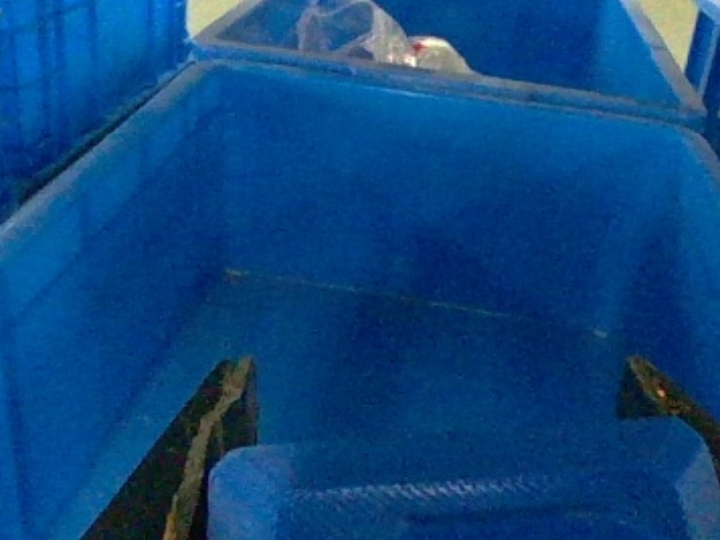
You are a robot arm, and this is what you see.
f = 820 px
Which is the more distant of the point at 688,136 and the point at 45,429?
point at 688,136
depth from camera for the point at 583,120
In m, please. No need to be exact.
0.51
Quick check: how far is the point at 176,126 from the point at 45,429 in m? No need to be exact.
0.19
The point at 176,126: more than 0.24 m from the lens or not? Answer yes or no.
yes
